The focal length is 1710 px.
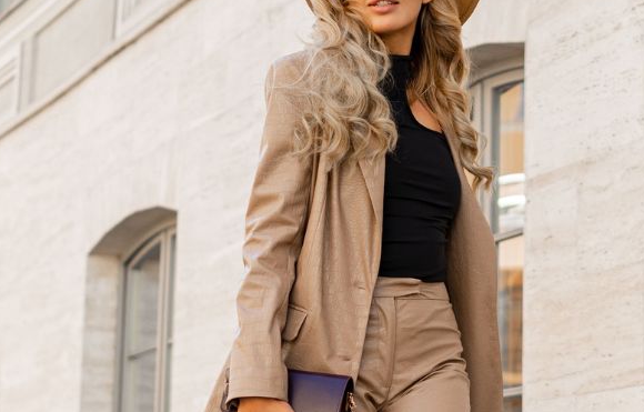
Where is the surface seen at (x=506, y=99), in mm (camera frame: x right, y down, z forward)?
(733, -423, 6854)

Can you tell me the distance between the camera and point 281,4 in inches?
315

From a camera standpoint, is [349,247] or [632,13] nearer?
[349,247]

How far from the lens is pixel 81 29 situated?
10.9 meters

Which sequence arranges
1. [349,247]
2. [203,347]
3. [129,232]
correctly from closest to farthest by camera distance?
[349,247]
[203,347]
[129,232]

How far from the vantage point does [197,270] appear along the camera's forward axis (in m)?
8.52

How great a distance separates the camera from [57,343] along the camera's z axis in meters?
10.4

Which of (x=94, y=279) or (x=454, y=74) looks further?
(x=94, y=279)

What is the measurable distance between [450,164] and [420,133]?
4.0 inches

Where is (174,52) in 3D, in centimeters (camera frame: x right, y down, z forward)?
(-79, -83, 922)

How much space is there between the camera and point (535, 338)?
207 inches

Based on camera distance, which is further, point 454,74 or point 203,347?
point 203,347

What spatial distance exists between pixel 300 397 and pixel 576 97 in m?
2.04

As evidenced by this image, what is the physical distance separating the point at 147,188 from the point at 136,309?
38.7 inches

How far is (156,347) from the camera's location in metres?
9.78

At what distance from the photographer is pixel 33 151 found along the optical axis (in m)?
11.3

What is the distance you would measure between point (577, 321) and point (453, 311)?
1346 millimetres

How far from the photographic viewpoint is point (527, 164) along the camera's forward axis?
213 inches

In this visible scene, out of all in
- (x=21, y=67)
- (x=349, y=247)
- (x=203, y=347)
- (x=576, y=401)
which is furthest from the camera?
(x=21, y=67)

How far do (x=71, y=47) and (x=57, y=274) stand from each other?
60.9 inches

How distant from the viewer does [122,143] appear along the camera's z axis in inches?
387

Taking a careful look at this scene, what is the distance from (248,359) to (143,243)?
21.4ft

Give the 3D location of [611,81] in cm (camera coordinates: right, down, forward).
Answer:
(86, -37, 512)
